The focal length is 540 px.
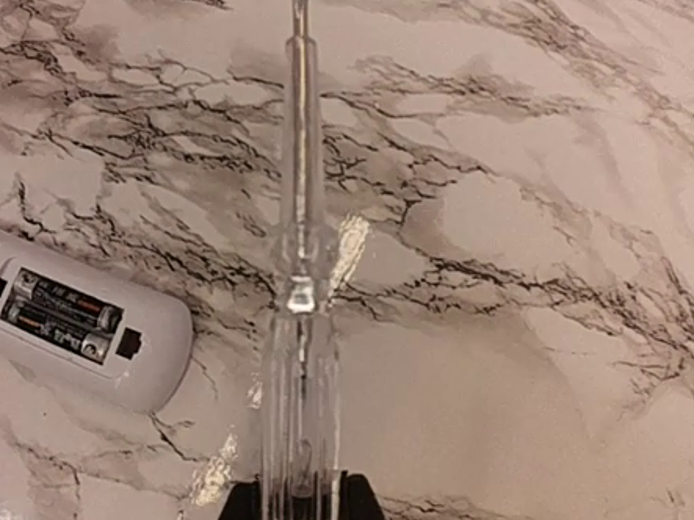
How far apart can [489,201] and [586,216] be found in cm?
5.2

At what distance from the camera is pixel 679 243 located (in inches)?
9.71

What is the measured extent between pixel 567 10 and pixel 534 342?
0.20m

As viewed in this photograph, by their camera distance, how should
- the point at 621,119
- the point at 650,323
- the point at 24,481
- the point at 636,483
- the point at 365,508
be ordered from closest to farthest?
the point at 365,508 < the point at 24,481 < the point at 636,483 < the point at 650,323 < the point at 621,119

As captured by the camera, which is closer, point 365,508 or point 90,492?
point 365,508

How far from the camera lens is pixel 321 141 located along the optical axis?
0.23 metres

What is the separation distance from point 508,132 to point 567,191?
0.04 meters

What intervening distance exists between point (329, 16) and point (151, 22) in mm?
91

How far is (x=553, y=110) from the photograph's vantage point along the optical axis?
0.847ft

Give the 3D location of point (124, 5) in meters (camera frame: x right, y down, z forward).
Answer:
(-0.113, -0.131, 0.240)

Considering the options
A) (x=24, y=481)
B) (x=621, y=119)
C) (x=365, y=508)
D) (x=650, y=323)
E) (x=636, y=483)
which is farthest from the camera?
(x=621, y=119)

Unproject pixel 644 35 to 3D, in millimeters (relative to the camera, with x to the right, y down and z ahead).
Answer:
(197, -140, 294)

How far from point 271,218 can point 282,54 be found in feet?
0.28

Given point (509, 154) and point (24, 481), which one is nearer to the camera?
point (24, 481)

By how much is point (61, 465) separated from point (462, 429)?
0.505 feet

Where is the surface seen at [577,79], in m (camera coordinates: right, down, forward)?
(0.129, -0.097, 0.268)

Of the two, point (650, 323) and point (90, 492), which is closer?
point (90, 492)

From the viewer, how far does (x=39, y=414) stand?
0.18 metres

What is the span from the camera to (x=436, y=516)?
0.19 m

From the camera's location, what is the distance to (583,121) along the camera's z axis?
0.26 m

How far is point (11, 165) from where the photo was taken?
0.20 m

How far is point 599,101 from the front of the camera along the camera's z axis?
0.874ft

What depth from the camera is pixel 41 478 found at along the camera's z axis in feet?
0.56
